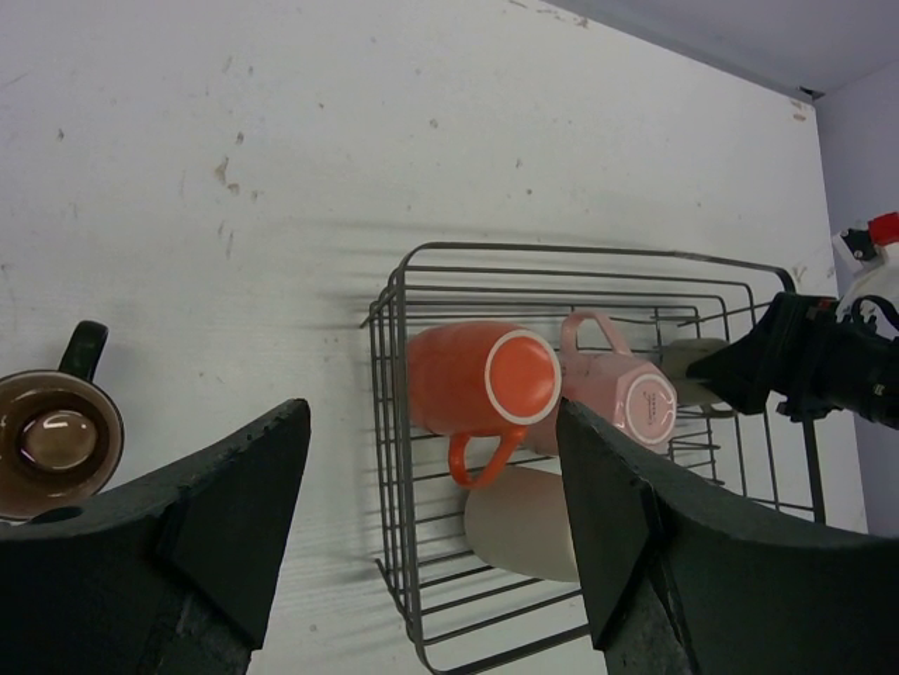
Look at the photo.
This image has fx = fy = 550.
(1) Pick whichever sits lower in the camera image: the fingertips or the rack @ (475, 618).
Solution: The rack @ (475, 618) is lower in the camera image.
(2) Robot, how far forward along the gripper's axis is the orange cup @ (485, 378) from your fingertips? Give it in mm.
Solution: The orange cup @ (485, 378): 115 millimetres.
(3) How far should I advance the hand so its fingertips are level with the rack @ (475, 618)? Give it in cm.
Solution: 4.6 centimetres from the fingertips.
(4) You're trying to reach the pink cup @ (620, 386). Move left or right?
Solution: Right, that's it.
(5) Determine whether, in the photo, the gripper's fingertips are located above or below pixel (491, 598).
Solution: The gripper's fingertips appear above pixel (491, 598) in the photo.
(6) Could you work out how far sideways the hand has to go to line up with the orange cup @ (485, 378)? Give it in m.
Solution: Around 0.025 metres right.
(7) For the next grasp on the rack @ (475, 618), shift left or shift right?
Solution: right
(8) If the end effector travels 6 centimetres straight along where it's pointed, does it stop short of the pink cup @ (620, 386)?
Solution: Yes
